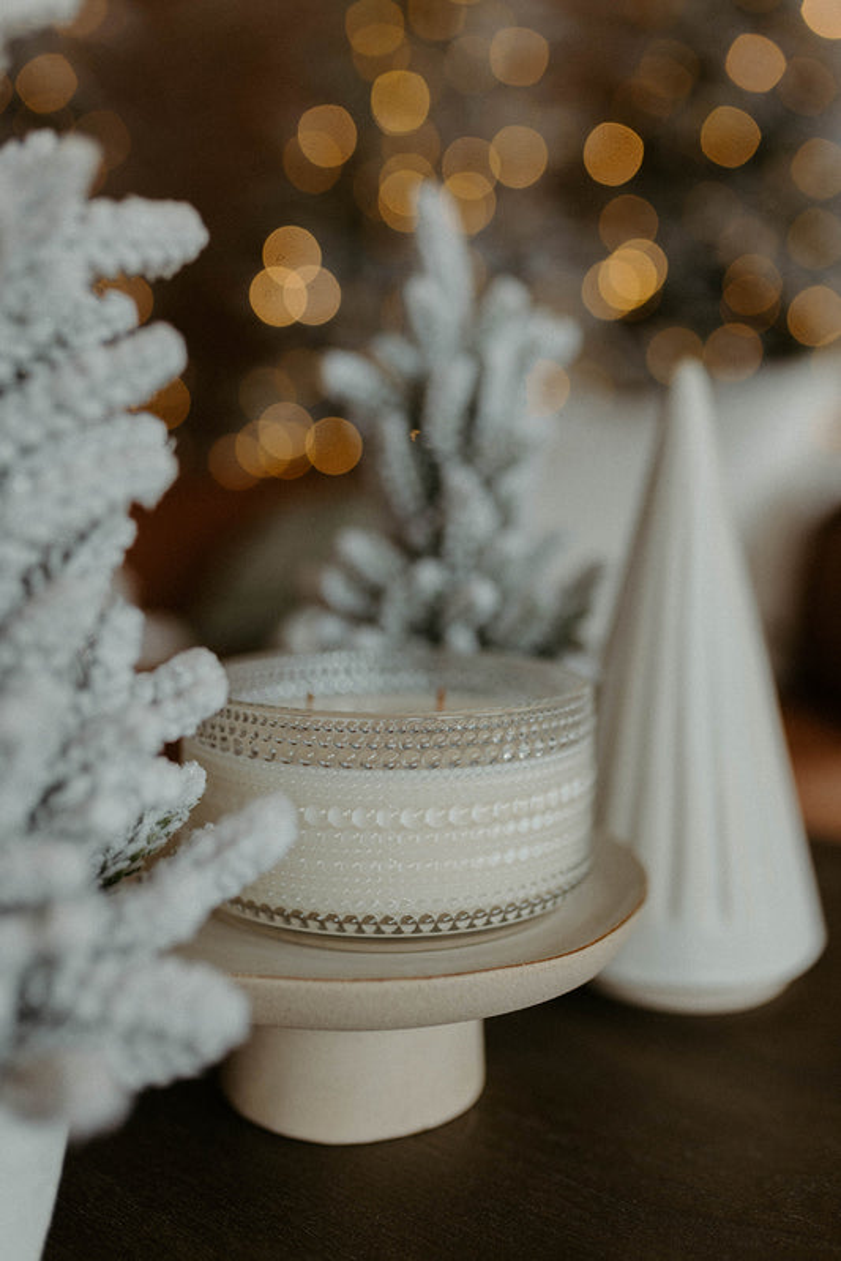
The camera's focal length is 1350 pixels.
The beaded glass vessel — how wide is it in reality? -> 0.124 m.
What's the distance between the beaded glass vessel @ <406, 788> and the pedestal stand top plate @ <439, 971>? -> 0.054 m.
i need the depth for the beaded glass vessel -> 0.404 m.
